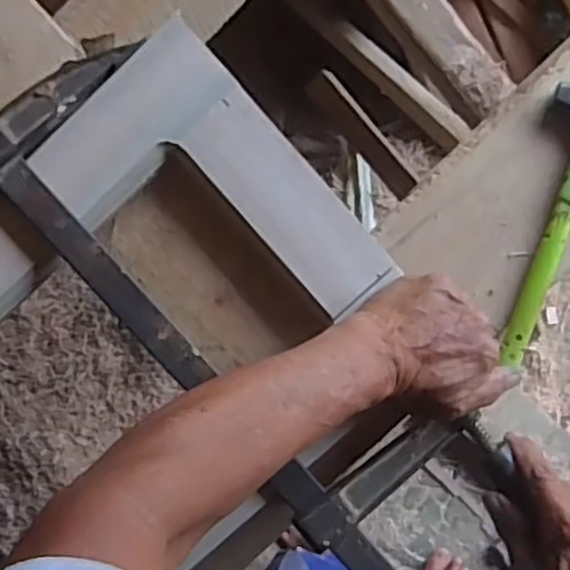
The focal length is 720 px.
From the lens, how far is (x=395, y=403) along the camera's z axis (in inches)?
21.48

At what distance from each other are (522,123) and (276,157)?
0.707 ft

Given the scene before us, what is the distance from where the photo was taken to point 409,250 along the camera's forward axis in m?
0.629

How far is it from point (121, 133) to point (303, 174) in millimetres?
138

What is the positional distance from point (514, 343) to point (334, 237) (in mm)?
181

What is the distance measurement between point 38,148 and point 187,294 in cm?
15.1

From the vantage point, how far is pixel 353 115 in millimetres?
852

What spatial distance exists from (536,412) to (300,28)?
2.364 feet

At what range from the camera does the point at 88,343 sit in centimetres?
119.1

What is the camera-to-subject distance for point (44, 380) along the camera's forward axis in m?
1.162

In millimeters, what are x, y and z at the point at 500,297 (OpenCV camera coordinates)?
(181, 14, 616)

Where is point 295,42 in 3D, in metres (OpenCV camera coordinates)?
(0.018, -0.365, 1.227)

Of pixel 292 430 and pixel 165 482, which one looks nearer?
pixel 165 482

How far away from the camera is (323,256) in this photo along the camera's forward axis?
0.548m

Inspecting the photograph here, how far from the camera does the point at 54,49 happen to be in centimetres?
61.0

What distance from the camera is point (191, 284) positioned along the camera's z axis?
0.580 metres

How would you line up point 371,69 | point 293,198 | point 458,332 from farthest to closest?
point 371,69 → point 293,198 → point 458,332

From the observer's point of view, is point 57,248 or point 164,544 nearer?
point 164,544

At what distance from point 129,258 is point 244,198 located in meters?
0.104

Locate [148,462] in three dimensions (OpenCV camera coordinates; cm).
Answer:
(-6.6, 8.7, 34.0)

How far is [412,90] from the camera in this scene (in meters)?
0.977

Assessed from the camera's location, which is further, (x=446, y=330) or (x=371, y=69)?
(x=371, y=69)

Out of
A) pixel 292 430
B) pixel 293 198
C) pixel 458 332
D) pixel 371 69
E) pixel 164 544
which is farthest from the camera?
pixel 371 69
